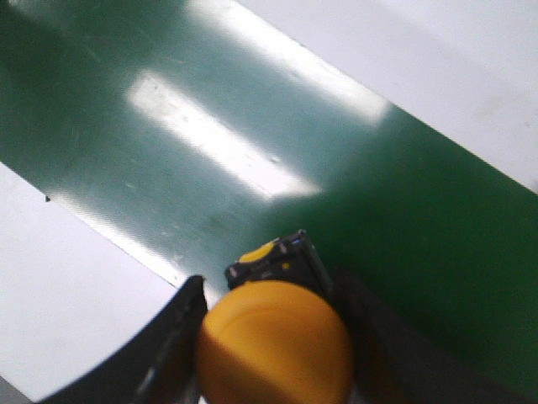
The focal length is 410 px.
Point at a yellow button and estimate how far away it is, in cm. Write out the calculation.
Location: (273, 345)
Opposite edges: (197, 342), (350, 342)
Size in the image = 350 - 197 = 153 px
True size: about 3.3 cm
Distance = focal length * true size / size in the image = 410 * 3.3 / 153 = 8.8 cm
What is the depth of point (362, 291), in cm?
9.9
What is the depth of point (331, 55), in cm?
28.3
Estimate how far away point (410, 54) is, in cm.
28.1
